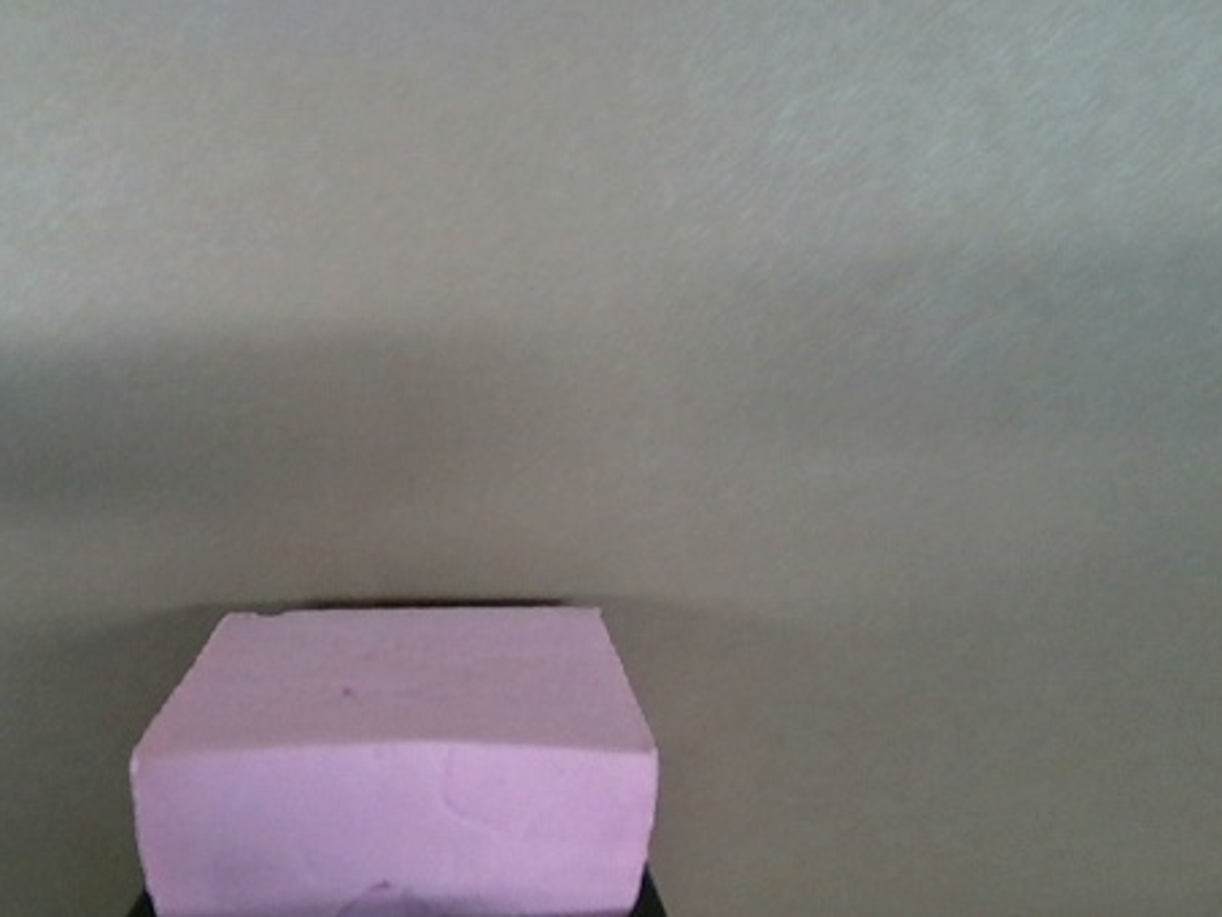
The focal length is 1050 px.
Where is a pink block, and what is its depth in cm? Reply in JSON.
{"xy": [395, 805], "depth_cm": 11.8}
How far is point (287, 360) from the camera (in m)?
0.181
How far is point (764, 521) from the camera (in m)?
0.182
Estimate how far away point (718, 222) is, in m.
0.172
